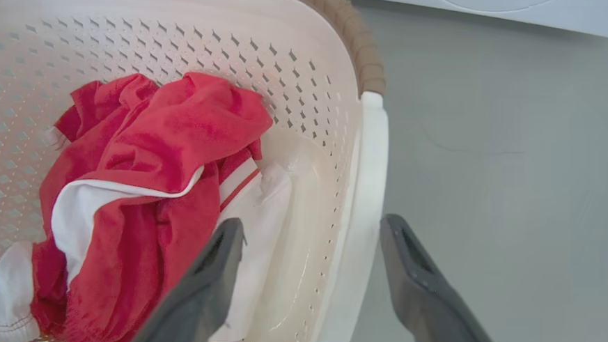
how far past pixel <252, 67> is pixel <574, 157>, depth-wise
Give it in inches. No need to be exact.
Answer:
It's 3 in farther away.
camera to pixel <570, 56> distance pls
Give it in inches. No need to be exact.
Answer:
Around 11 in.
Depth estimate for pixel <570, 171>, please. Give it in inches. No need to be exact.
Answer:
I'd estimate 11 in.
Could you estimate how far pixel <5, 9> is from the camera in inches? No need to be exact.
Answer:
Depth: 8 in.
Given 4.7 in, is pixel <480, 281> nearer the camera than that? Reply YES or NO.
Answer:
NO
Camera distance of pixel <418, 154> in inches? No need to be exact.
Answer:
Somewhere near 11 in.
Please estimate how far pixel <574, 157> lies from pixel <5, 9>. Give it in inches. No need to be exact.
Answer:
Close to 16 in.
